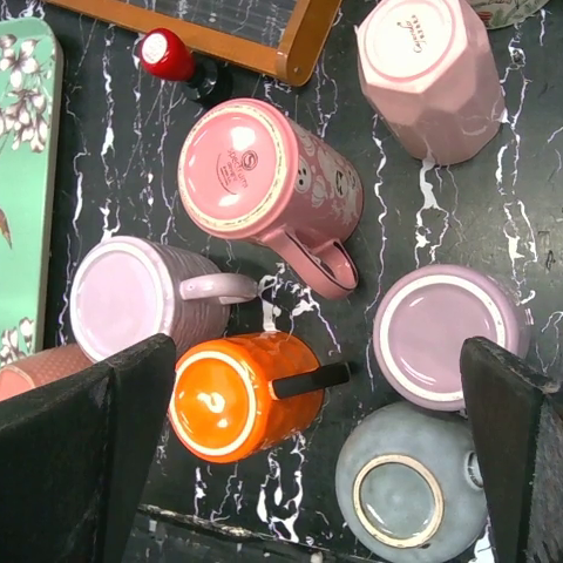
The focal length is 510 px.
Q: Turn the image a quarter turn counterclockwise. Which of the base-up lilac mug @ (149, 290) or the pink mug @ (270, 188) would then be further left?
A: the pink mug
Q: If the purple mug @ (446, 305) is struck on the side facing toward the base-up lilac mug @ (149, 290), which way does it get knocked from the camera's view, left or right?
A: right
Q: Would someone who claims the base-up lilac mug @ (149, 290) lies right of the image centre be mistaken?
A: yes
Q: Which way, right or left, is the wrong direction to pan the camera to centre the purple mug @ (446, 305)?
A: left
Q: Treated as a south-up map, would the base-up lilac mug @ (149, 290) lie to the north of the pink mug @ (270, 188)?
A: yes
